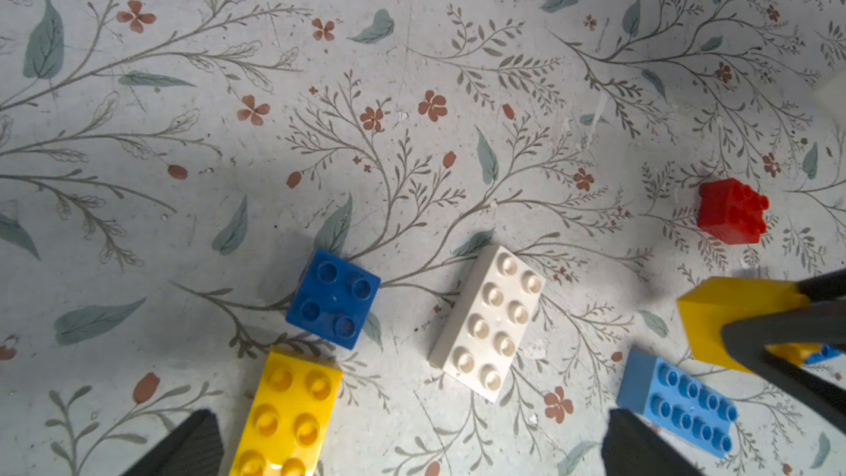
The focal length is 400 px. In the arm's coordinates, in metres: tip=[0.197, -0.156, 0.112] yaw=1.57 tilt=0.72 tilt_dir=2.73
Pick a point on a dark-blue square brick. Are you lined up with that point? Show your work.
Dark-blue square brick: at (331, 297)
Spot straight below the gripper: (337, 356)
Error right in the image ≈ -0.007 m
Error up in the image ≈ 0.026 m
Image right, in the arm's axes = (cos(yaw), sin(yaw)) = (cos(1.57), sin(1.57)) = (0.001, 1.000)
Image up, in the arm's axes = (-sin(yaw), cos(yaw)) = (-1.000, 0.001)
Move = error right · image right + error up · image up = -0.007 · (0.001, 1.000) + 0.026 · (-1.000, 0.001) = (-0.026, -0.007) m
New position = tip + move = (0.197, -0.156) + (-0.026, -0.007) = (0.171, -0.163) m
Distance to move = √((-0.026)² + (-0.007)²) = 0.027 m
Lined up (within 0.02 m)? 0.027 ≥ 0.02, so no
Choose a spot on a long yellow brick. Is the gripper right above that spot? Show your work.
Long yellow brick: at (277, 450)
Spot straight below the gripper: (337, 356)
Error right in the image ≈ -0.026 m
Error up in the image ≈ -0.030 m
Image right, in the arm's axes = (cos(yaw), sin(yaw)) = (cos(1.57), sin(1.57)) = (0.001, 1.000)
Image up, in the arm's axes = (-sin(yaw), cos(yaw)) = (-1.000, 0.001)
Move = error right · image right + error up · image up = -0.026 · (0.001, 1.000) + (-0.030) · (-1.000, 0.001) = (0.030, -0.026) m
New position = tip + move = (0.197, -0.156) + (0.030, -0.026) = (0.227, -0.182) m
Distance to move = √(0.030² + (-0.026)²) = 0.040 m
Lined up (within 0.02 m)? 0.040 ≥ 0.02, so no
